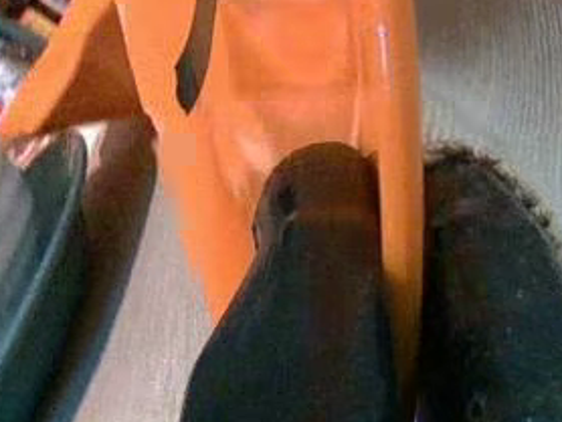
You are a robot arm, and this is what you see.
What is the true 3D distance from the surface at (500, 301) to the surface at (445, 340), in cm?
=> They're about 0.5 cm apart.
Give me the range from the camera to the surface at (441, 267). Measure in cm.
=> Estimated at 7.0 cm.
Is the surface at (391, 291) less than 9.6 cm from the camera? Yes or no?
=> yes
